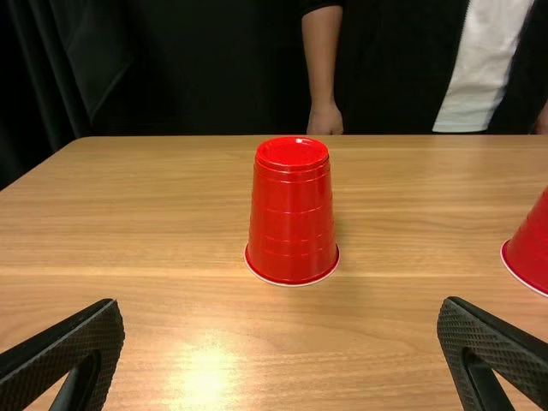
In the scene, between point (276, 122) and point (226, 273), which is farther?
point (276, 122)

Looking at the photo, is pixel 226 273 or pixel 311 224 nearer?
pixel 311 224

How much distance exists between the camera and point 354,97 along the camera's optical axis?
0.63 metres

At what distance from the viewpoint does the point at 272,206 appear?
0.911 feet

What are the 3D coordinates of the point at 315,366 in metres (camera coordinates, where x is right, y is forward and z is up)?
(0.028, 0.239, -0.117)

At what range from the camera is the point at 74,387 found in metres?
0.06

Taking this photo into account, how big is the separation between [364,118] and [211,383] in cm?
55.6

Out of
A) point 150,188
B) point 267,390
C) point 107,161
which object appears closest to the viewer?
point 267,390

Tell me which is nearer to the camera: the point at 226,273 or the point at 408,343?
the point at 408,343

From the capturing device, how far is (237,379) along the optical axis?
9.13 inches

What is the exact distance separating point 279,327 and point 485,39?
23.67 inches

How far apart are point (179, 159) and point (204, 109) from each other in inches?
7.60

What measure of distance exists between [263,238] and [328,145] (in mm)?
314

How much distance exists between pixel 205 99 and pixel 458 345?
0.67 m

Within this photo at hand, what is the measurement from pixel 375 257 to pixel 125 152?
440 mm

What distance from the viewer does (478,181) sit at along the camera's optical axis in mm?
458

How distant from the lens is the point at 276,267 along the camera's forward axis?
301 mm

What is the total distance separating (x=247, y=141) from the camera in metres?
0.59

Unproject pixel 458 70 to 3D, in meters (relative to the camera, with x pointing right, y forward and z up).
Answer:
(0.326, 0.595, 0.240)

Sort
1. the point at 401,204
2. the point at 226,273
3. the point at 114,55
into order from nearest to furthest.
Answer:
the point at 226,273
the point at 401,204
the point at 114,55

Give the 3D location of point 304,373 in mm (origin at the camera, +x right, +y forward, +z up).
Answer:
(19, 234, -120)

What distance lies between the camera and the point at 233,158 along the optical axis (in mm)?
531

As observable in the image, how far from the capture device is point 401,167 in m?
0.49
